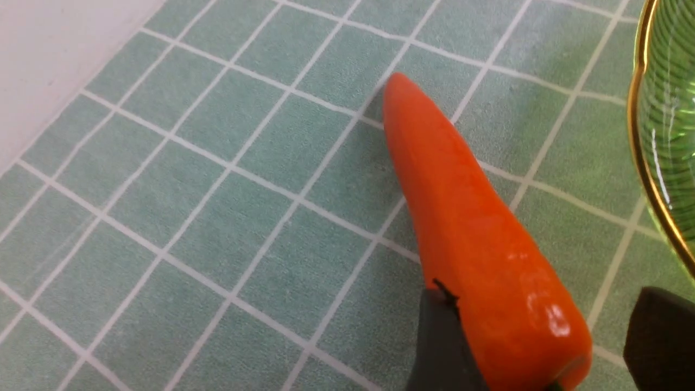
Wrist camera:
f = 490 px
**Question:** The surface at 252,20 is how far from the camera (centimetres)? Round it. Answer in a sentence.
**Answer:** Along the camera's viewing axis, the surface at 252,20 is 25 cm out.

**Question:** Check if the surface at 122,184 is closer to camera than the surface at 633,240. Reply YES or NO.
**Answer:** NO

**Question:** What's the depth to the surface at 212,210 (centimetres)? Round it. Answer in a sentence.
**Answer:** The z-distance from the camera to the surface at 212,210 is 21 cm.

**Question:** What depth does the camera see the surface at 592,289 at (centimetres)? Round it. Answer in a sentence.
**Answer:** The surface at 592,289 has a depth from the camera of 16 cm.

